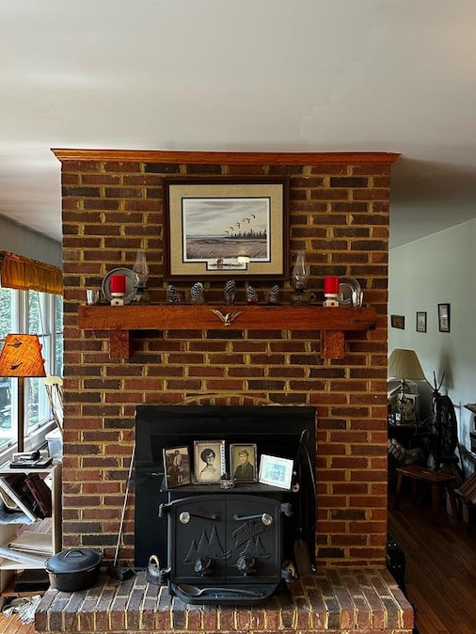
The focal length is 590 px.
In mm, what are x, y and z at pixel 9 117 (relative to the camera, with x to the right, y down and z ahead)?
(-902, -791, 2327)

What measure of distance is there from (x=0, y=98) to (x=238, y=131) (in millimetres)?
957

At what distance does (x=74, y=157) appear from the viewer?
291 cm

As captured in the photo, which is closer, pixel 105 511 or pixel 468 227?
pixel 105 511

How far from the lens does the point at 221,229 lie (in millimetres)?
2962

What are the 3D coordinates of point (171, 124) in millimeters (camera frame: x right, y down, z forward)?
(-276, -798, 2453)

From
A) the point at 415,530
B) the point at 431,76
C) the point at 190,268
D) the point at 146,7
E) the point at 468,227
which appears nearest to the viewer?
the point at 146,7

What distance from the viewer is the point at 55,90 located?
2045 mm

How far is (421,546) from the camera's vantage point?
3.99 metres

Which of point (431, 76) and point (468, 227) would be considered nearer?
point (431, 76)

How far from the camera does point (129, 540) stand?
302 centimetres

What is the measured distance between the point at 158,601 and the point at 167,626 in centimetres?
12

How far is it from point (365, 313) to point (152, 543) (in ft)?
5.14

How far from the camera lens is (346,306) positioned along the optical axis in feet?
9.59

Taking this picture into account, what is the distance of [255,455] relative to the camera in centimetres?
297

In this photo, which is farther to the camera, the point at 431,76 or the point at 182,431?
the point at 182,431

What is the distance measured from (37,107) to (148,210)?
0.84m

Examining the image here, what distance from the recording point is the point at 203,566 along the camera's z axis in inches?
108

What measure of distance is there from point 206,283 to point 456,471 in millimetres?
3286

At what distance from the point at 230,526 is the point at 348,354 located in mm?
1021

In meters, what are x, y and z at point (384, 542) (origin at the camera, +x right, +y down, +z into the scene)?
(0.75, 1.16, 3.07)

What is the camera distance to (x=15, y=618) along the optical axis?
9.84ft

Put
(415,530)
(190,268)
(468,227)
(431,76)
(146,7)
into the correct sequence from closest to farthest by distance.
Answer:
(146,7) < (431,76) < (190,268) < (415,530) < (468,227)
